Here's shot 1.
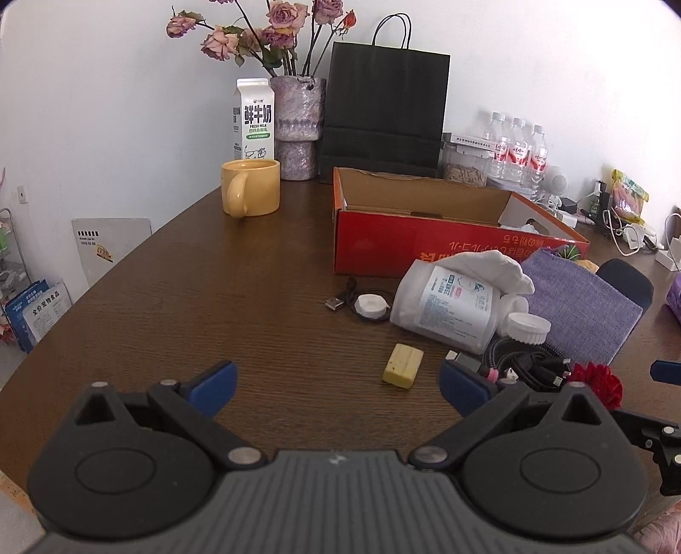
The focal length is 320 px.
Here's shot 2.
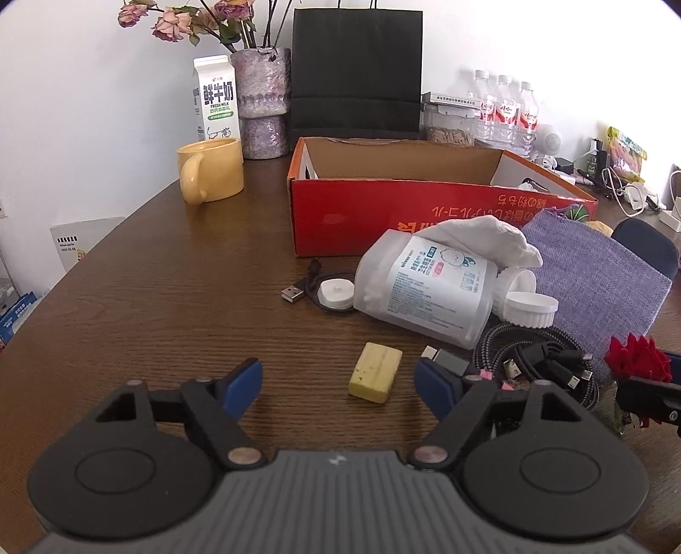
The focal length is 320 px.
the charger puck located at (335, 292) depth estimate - 8.7 inches
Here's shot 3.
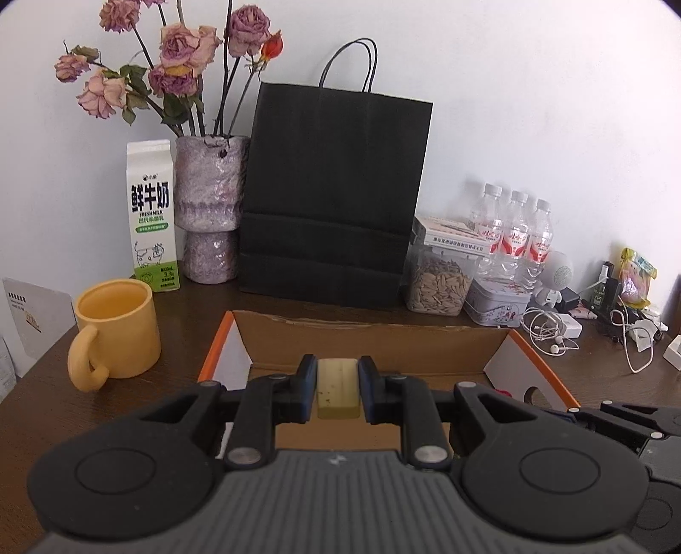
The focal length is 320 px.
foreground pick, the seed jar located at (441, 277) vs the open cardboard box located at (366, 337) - the open cardboard box
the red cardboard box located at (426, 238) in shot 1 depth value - 12.2 inches
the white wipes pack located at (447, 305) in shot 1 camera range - 9.0 inches
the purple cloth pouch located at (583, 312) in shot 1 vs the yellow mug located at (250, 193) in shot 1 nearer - the purple cloth pouch
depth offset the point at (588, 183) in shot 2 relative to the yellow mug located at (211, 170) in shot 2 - 9.7 inches
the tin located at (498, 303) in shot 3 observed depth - 19.0 inches
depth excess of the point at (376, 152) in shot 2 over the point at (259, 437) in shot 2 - 11.6 inches
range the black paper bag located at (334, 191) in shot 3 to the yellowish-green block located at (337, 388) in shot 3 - 14.5 inches
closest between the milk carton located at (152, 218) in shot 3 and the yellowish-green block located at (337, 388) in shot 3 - the yellowish-green block
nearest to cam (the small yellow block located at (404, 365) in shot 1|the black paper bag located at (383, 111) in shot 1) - the small yellow block
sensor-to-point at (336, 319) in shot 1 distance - 10.8 inches
